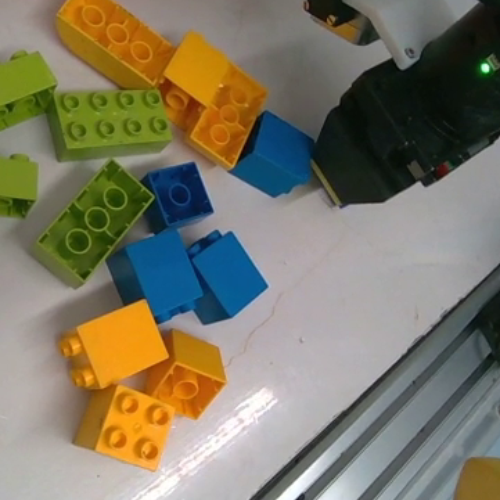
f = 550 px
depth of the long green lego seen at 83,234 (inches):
11
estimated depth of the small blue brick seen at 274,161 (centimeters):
32
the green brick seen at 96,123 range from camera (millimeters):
290
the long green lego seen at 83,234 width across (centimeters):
3
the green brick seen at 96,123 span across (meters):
0.03
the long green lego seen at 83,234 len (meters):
0.07
